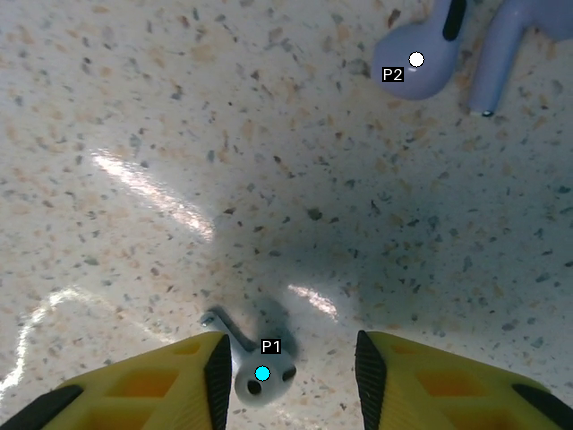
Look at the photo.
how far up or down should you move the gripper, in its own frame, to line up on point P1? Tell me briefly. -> 0.4 inches down.
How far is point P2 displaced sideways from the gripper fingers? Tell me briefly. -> 0.9 inches right, more or less.
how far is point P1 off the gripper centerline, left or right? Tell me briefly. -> That's 0.3 inches left.
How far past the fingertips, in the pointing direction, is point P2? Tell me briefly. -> I'd say 0.2 inches.
